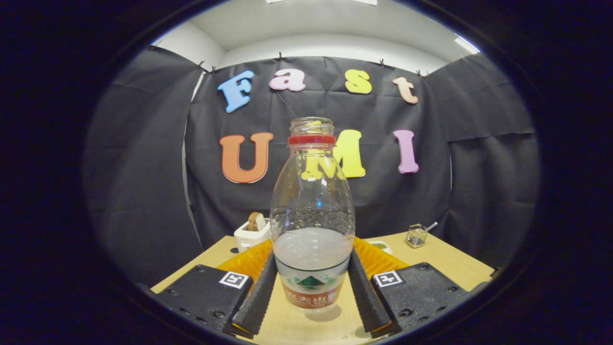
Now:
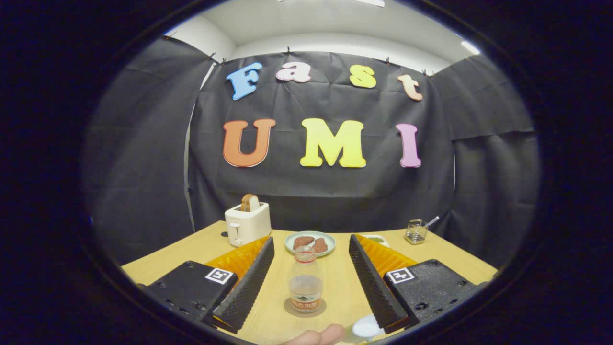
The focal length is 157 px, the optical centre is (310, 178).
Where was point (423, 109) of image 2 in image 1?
[418, 113]
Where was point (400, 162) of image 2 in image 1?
[398, 169]
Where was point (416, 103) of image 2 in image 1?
[412, 107]
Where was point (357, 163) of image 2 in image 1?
[357, 173]
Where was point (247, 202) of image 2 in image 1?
[254, 221]
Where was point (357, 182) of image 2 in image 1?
[357, 191]
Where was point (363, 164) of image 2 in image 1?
[362, 173]
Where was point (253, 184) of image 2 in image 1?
[256, 200]
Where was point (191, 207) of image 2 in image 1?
[196, 225]
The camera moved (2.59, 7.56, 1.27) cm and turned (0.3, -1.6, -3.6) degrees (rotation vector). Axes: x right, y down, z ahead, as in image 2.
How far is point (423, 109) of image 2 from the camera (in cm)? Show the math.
In image 1: (418, 113)
Lens distortion: too large to triangulate
Estimated depth ≈ 73.5 cm
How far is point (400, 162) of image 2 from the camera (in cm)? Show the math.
In image 1: (398, 169)
Lens distortion: too large to triangulate
Estimated depth ≈ 75.0 cm
